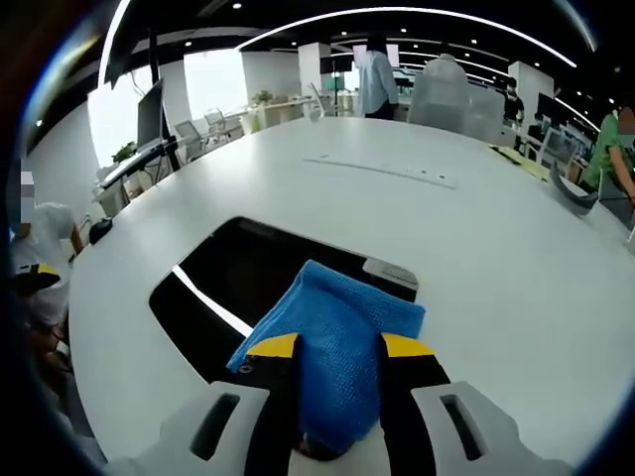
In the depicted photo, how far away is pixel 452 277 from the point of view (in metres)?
0.166

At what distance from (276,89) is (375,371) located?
6.258 metres

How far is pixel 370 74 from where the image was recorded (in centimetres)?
158.2

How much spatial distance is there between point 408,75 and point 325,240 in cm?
693.7

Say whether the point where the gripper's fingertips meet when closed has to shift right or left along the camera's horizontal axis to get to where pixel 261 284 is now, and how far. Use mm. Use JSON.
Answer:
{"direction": "left", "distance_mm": 70}

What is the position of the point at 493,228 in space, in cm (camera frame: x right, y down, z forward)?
(21.6, -1.8, 21.2)

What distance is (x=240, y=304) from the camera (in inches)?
6.16

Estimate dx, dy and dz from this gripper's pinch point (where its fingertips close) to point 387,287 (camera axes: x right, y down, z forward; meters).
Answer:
(0.035, -0.019, 0.033)

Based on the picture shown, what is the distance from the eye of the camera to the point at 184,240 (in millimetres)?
236

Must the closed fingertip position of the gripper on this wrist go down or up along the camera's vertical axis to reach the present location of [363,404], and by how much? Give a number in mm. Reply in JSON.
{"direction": "down", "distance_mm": 29}

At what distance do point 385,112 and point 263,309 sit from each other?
2282mm

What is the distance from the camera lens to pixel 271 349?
88mm

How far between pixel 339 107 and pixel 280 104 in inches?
44.56

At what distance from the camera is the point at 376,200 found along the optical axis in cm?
26.8

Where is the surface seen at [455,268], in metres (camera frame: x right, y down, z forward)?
(0.121, 0.025, 0.173)

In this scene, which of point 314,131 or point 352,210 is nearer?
point 352,210

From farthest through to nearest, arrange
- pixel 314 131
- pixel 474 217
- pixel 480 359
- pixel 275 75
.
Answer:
1. pixel 275 75
2. pixel 314 131
3. pixel 474 217
4. pixel 480 359

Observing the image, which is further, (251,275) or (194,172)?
(194,172)

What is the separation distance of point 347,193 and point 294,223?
9.2 centimetres

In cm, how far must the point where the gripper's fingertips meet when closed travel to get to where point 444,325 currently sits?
7.7

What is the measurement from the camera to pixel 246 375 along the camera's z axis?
0.066m

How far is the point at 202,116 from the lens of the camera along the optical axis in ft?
10.477

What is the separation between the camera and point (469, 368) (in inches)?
4.06

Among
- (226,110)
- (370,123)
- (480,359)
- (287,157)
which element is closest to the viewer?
(480,359)

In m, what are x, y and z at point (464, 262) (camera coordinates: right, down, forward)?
(0.136, 0.020, 0.177)

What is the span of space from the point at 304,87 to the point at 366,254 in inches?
255.88

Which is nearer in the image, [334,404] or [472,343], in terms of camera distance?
[334,404]
